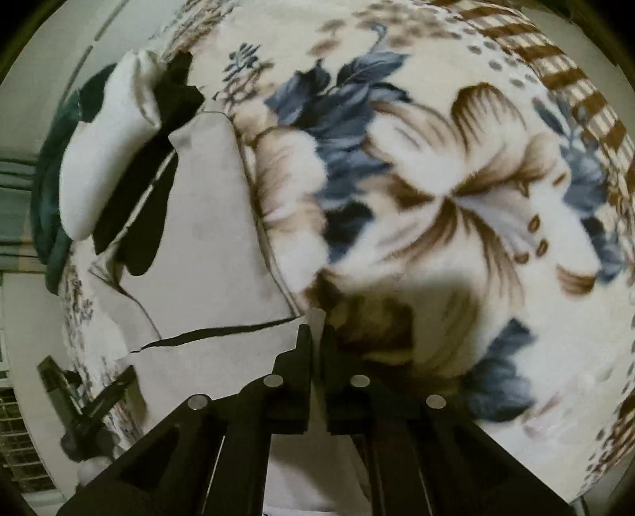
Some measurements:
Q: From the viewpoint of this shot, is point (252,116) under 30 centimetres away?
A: Yes.
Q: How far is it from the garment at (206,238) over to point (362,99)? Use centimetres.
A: The distance is about 15.3 centimetres.
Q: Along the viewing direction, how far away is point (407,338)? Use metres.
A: 0.119 metres.
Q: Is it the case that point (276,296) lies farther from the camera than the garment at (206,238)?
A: No.
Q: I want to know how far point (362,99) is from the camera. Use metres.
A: It's roughly 0.128 metres from the lens.
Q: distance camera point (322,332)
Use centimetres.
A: 11.9 centimetres or so.
